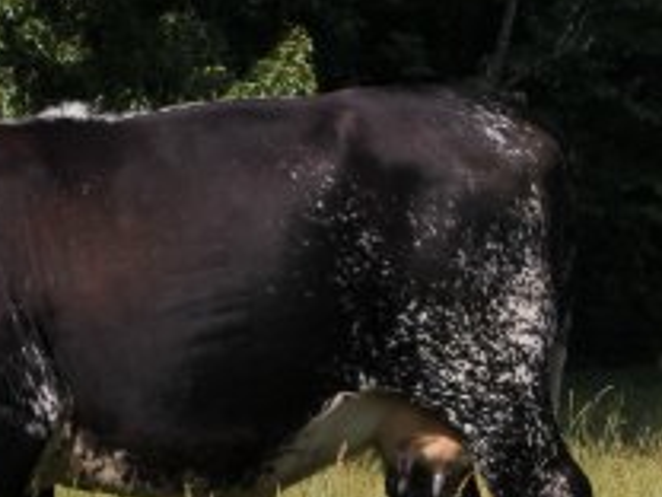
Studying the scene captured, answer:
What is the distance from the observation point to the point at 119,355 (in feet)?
45.3

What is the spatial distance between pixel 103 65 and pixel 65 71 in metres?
1.10

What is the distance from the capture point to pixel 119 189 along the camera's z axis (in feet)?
46.1

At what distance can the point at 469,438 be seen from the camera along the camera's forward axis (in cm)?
1395

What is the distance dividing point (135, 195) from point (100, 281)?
1.06 feet

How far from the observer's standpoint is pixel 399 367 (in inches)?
549

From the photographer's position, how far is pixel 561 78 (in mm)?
48701

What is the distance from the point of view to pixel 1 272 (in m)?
13.7

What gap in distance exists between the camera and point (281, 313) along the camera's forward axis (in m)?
13.8

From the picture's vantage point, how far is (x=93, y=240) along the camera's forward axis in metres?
13.9

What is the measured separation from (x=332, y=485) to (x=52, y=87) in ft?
20.4

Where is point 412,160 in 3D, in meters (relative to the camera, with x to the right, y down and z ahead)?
(0.24, -0.26, 14.18)

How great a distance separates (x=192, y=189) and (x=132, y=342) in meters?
0.53

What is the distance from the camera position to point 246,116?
47.1 ft

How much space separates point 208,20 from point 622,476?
1059 centimetres

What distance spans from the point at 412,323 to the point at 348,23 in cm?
2767

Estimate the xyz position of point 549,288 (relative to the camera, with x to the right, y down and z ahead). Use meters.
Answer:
(0.66, 0.12, 14.25)

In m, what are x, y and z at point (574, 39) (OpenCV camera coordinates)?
(2.45, -2.10, 47.27)
